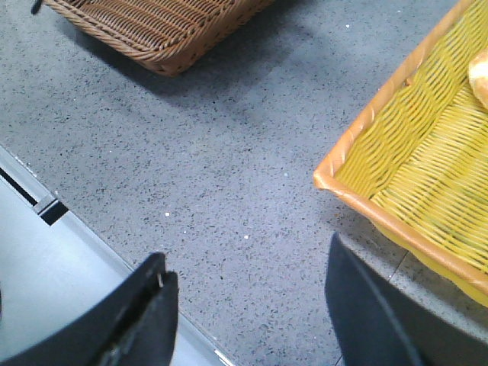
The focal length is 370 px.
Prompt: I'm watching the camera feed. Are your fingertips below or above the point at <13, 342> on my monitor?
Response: Above.

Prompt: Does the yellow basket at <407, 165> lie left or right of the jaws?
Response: Right.

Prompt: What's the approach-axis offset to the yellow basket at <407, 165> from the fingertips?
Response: 21.7 centimeters.

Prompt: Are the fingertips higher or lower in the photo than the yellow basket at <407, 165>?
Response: Lower.

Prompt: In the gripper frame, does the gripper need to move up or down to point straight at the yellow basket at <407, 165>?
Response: Down.

